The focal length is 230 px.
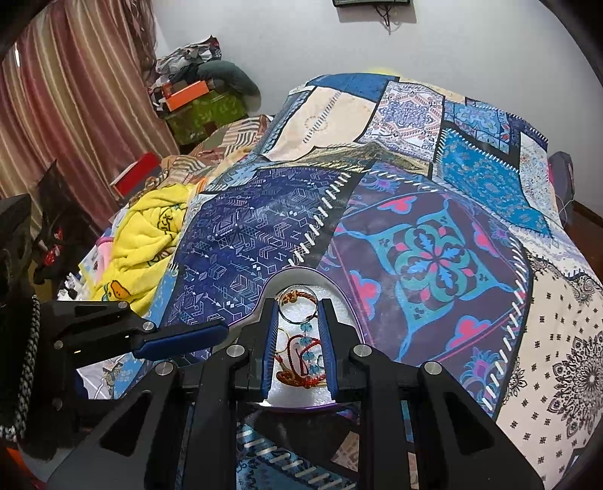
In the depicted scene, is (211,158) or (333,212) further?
(211,158)

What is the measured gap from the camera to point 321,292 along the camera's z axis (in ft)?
0.539

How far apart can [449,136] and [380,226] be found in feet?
1.297

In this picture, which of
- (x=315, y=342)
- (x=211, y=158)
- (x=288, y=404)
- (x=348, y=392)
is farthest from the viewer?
(x=211, y=158)

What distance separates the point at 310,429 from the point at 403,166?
0.307m

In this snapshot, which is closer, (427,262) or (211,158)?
(427,262)

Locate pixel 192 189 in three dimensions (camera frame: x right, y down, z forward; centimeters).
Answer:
(-21.9, -12.9, 46.1)

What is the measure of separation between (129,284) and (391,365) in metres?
0.468

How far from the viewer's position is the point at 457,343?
13.1 centimetres

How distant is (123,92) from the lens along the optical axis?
3.524ft

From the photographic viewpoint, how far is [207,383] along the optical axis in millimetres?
61

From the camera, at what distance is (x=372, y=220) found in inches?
7.87

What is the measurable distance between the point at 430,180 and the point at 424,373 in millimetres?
256

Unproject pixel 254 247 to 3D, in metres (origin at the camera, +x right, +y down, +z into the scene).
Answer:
(-0.038, -0.002, 0.225)

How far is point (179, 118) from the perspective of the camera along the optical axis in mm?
1291

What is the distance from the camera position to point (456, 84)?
763 millimetres

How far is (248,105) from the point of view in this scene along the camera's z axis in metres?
1.527
